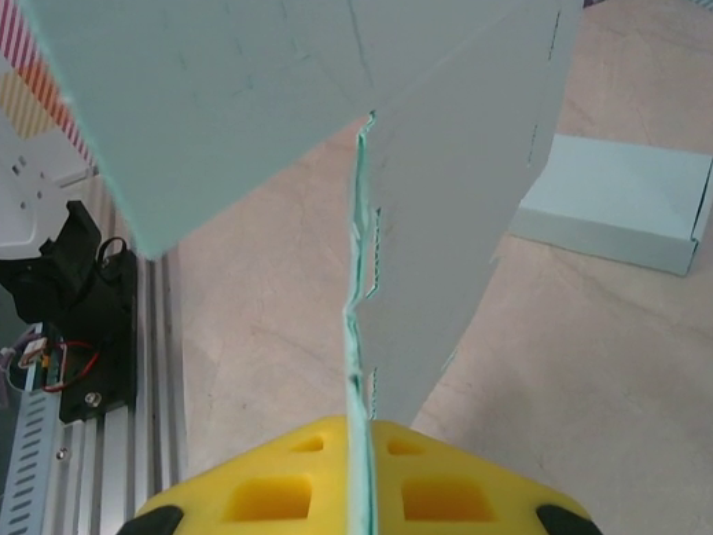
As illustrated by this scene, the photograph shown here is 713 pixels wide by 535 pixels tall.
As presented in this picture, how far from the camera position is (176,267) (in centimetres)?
58.5

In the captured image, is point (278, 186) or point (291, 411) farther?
point (278, 186)

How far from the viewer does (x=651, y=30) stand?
0.657m

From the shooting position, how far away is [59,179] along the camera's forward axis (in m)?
0.751

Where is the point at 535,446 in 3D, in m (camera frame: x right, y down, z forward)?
(0.125, 0.124, 0.382)

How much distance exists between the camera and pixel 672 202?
0.434 meters

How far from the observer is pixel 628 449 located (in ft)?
1.203

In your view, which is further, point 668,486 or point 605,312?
point 605,312

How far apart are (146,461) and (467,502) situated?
0.436 meters

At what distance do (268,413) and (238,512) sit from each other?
0.392 metres

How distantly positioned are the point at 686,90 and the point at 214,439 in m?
0.592

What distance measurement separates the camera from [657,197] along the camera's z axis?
44.1cm

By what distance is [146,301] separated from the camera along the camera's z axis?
562 millimetres

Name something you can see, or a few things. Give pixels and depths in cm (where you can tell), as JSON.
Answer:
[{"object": "sheet", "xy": [261, 37]}, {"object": "table", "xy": [631, 410], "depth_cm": 38.2}]

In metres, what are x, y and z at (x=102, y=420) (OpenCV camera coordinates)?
(-0.228, 0.136, 0.483)

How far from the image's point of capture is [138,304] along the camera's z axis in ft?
1.848

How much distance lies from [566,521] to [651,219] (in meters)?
0.430

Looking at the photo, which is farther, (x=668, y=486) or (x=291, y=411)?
(x=291, y=411)
